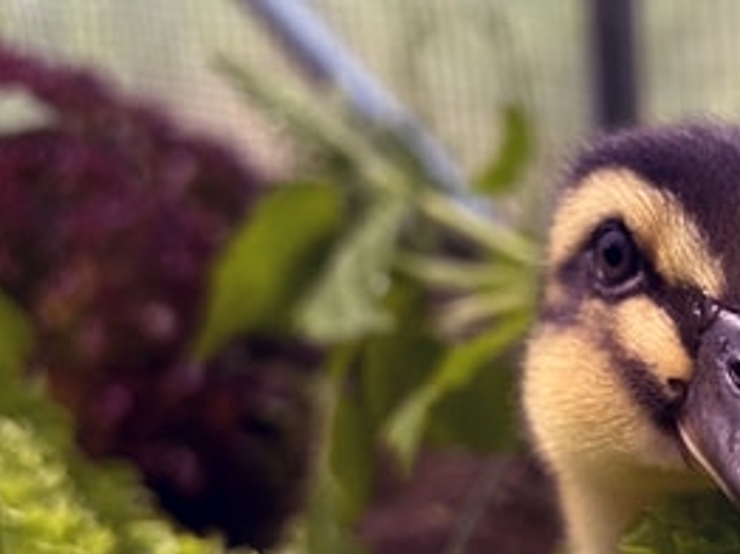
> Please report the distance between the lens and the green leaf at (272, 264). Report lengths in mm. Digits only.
545
